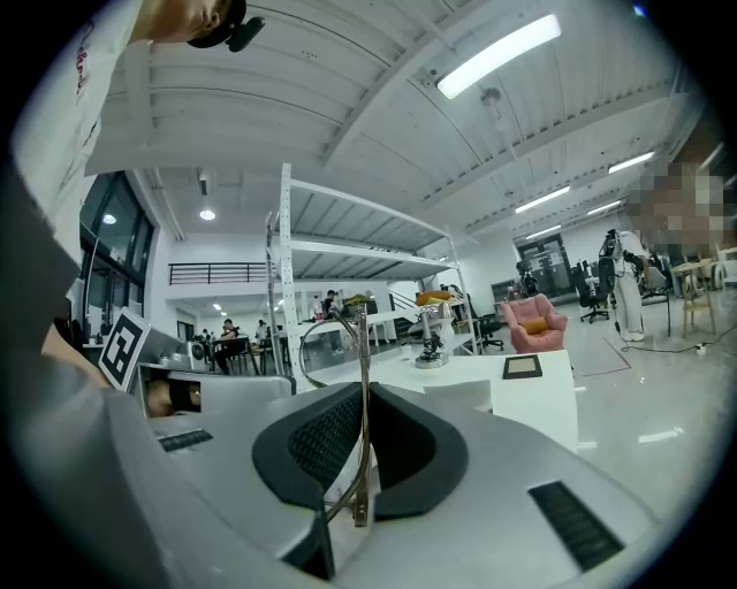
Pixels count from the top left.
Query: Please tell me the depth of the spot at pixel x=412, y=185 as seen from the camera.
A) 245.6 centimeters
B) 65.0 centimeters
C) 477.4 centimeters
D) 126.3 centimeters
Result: A
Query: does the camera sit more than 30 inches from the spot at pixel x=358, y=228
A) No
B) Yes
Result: B
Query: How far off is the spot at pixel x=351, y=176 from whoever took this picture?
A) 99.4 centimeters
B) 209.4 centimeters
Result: B
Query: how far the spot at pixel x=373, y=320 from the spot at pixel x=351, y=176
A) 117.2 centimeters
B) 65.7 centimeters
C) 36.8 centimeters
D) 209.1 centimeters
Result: D
